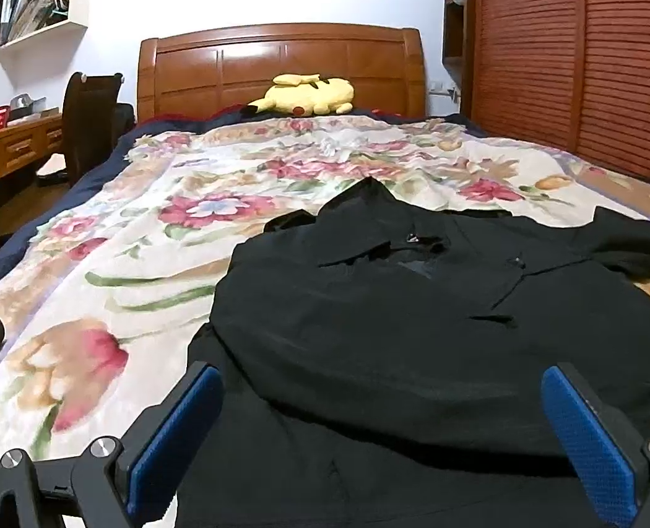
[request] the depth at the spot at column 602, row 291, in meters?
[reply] 0.322
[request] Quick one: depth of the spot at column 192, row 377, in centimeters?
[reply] 10.2
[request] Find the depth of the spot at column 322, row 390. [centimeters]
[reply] 23.7
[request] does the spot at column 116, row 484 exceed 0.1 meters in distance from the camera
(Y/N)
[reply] N
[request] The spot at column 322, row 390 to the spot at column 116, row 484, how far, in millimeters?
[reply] 183
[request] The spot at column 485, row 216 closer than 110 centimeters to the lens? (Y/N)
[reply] Y
